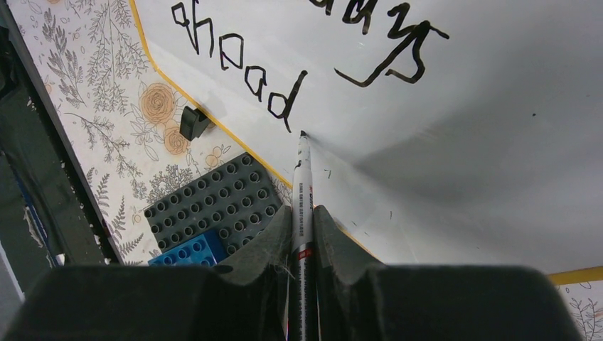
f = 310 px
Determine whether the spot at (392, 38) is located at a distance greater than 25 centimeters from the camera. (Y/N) N
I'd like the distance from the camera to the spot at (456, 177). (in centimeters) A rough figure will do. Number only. 13
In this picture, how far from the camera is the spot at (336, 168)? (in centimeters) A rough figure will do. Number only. 18
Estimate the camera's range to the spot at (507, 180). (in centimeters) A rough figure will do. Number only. 12
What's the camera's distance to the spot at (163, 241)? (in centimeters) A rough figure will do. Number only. 29
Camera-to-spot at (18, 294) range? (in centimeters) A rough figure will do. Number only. 34
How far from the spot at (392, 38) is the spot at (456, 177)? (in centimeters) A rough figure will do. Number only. 6
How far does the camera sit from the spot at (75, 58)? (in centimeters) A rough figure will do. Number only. 32
